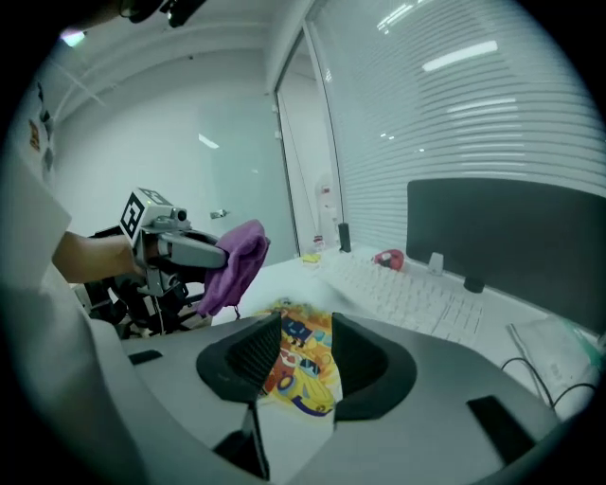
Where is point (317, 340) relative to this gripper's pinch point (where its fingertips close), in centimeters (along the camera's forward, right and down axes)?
(11.0, 3.0, 11.4)

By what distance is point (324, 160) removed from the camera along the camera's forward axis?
5.818 feet

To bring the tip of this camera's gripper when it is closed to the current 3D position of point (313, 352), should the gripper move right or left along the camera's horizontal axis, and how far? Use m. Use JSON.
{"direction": "right", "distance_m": 0.023}

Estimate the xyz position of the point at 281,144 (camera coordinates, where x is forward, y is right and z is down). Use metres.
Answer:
(1.395, -0.248, -1.098)

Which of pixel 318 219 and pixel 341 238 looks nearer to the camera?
pixel 341 238

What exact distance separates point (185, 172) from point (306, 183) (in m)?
1.488

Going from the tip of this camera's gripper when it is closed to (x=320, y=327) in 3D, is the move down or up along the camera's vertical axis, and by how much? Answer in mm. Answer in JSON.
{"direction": "down", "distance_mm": 105}

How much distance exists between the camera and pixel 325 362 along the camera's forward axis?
0.575 feet

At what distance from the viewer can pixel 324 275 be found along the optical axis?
385 mm

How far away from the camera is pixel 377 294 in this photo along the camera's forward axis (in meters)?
0.260

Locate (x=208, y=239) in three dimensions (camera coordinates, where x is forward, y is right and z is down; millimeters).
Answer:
(217, -162, -7)

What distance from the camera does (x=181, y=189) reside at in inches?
47.78

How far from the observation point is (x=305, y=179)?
6.086ft

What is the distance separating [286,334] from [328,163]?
203.1 centimetres

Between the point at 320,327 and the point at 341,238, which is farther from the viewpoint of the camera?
the point at 341,238

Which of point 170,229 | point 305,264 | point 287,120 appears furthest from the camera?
point 287,120

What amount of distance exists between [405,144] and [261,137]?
1504 mm

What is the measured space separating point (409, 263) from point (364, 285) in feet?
0.748

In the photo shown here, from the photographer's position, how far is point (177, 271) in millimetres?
176

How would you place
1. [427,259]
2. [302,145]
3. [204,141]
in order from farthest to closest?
[302,145], [204,141], [427,259]

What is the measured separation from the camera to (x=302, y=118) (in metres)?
1.512

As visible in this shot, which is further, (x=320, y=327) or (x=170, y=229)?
(x=320, y=327)

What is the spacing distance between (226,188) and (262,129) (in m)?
0.763

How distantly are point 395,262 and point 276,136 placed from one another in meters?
1.681

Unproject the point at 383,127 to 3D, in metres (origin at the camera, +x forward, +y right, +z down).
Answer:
(0.390, 0.284, -0.416)

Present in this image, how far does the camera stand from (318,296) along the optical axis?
337 millimetres

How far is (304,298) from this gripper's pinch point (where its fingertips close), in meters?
0.243
